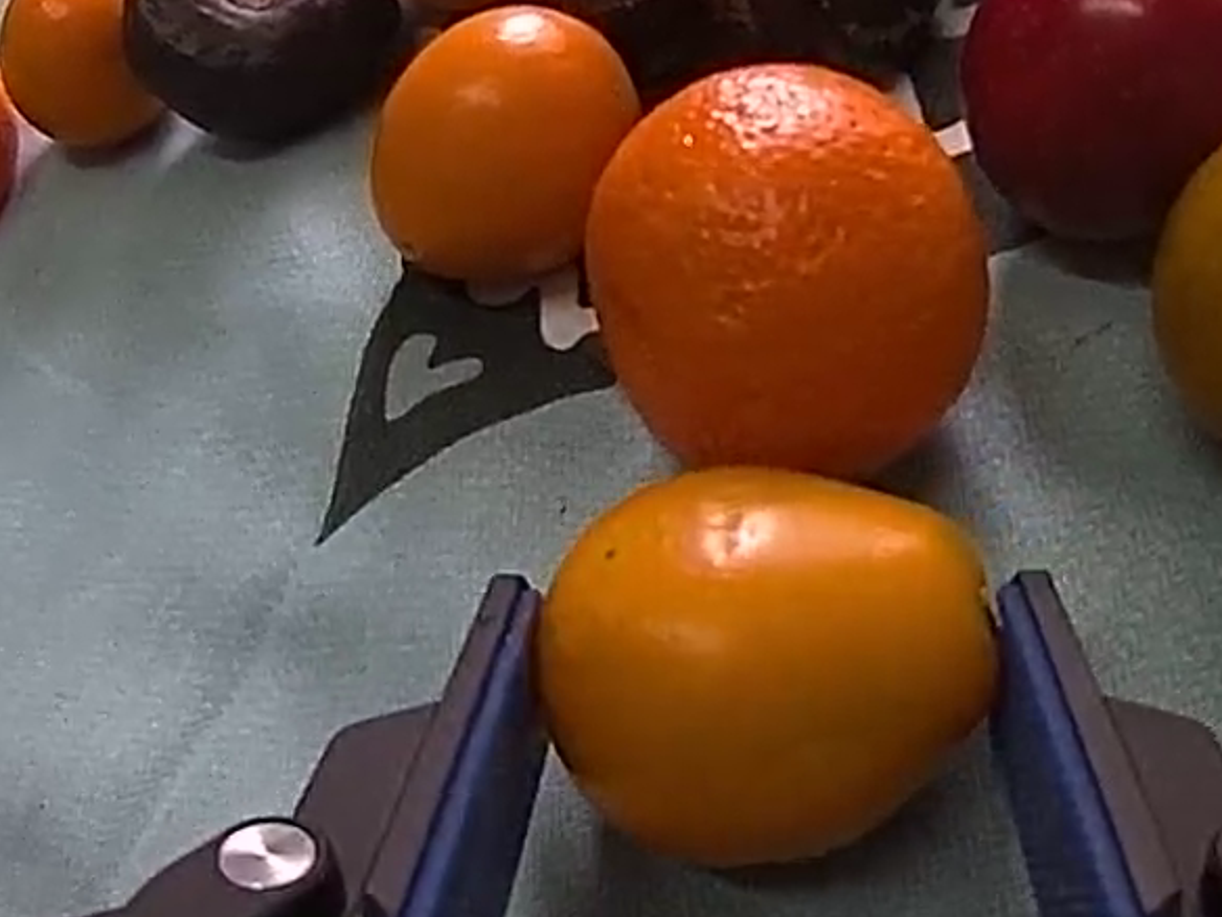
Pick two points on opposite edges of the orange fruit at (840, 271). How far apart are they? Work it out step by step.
True size ≈ 4.2 cm
Edges: (586, 271), (986, 271)
Size in the image = 986 - 586 = 400 px
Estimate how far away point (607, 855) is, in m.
0.123
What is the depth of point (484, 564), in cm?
14.9
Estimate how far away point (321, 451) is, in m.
0.165
